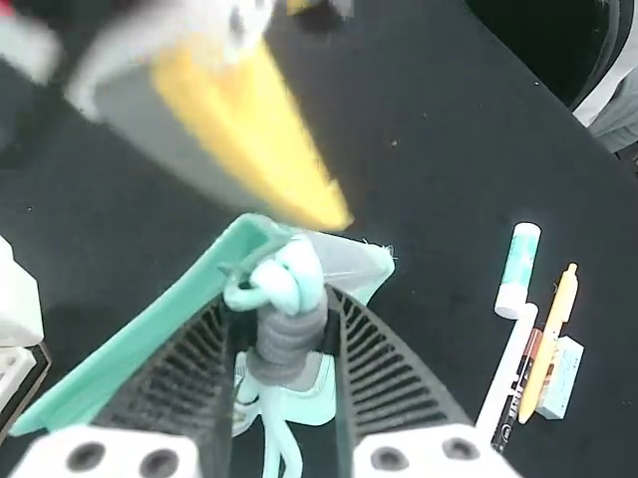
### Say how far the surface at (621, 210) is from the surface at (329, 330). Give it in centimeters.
38.6 cm

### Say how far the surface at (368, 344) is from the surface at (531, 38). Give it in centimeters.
48.0 cm

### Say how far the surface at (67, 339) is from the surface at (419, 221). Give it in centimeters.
25.4 cm

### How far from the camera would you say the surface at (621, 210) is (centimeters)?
39.6 cm

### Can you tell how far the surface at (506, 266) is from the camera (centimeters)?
35.3 cm

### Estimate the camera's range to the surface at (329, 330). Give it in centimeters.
11.9 cm

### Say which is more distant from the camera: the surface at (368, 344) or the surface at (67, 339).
The surface at (67, 339)

